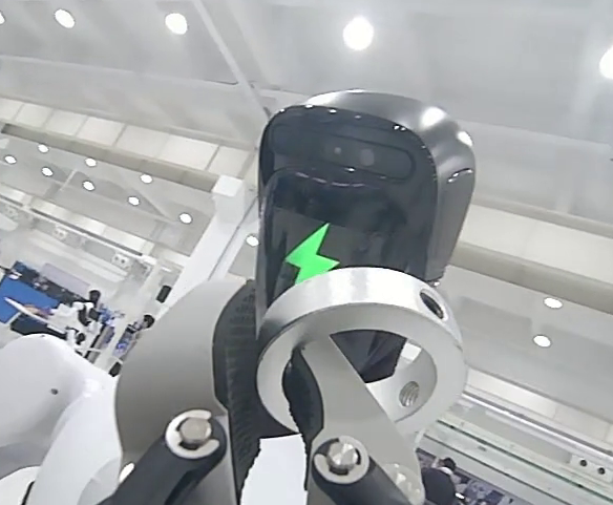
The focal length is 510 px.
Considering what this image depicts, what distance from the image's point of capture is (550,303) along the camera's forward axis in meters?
6.252

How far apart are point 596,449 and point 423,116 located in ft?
26.678

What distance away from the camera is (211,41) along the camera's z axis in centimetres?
567.2

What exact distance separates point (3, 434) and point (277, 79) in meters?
5.543

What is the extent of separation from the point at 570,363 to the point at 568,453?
1.393 meters

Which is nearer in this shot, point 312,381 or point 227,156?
point 312,381

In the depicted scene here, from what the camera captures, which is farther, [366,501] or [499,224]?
[499,224]

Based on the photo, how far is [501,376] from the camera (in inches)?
291.19

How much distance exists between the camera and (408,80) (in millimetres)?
4969

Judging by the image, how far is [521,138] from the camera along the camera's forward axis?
15.930 feet

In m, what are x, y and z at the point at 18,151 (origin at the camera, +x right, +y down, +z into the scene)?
(-4.287, -1.524, 7.374)

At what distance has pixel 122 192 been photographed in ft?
24.118

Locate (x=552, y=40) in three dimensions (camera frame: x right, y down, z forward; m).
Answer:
(1.848, -1.586, 4.097)

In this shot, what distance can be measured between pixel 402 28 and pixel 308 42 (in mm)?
952

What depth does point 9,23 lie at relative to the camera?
680.6 cm

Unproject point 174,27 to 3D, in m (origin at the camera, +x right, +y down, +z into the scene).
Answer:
(-1.436, -2.431, 5.700)

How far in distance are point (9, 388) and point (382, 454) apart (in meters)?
0.475

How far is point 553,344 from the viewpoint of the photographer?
6.801 metres

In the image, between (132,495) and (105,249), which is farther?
(105,249)

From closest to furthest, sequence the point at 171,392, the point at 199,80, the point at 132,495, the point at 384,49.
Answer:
the point at 132,495 → the point at 171,392 → the point at 384,49 → the point at 199,80

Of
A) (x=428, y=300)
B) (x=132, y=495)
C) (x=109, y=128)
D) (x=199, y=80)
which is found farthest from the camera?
(x=109, y=128)

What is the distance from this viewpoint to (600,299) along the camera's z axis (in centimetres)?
555.7

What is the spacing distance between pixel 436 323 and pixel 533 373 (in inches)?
312.81
